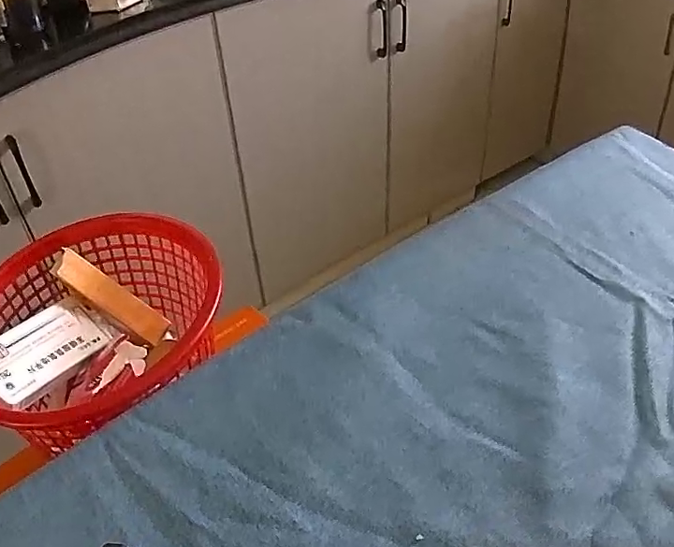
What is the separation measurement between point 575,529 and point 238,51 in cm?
88.0

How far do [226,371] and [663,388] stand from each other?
0.884 ft

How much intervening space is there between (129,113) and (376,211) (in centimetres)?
71.4

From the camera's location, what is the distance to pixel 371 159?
50.92 inches

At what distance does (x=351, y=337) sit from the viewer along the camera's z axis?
34.1cm

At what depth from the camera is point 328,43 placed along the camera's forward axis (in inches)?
40.73

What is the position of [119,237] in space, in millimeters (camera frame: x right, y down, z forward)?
(-177, -35, 453)

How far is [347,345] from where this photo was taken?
337mm

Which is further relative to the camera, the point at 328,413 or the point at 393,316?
the point at 393,316

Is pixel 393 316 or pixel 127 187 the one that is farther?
pixel 127 187

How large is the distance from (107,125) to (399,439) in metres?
0.730

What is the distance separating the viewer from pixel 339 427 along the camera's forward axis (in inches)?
11.62

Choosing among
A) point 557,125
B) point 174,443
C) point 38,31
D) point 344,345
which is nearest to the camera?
point 174,443

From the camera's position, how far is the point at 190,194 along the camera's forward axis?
1007 mm

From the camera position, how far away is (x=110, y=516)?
0.838 feet

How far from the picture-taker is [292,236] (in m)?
1.254

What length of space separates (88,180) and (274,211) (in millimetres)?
420

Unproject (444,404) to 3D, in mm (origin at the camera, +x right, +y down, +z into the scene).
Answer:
(59, 70, 307)

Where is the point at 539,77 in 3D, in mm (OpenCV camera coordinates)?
(598, -609, 1582)

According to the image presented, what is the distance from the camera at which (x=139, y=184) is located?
3.010ft

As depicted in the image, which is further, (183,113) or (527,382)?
(183,113)

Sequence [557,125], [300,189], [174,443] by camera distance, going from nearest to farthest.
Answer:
1. [174,443]
2. [300,189]
3. [557,125]

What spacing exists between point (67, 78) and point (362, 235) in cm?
84.5
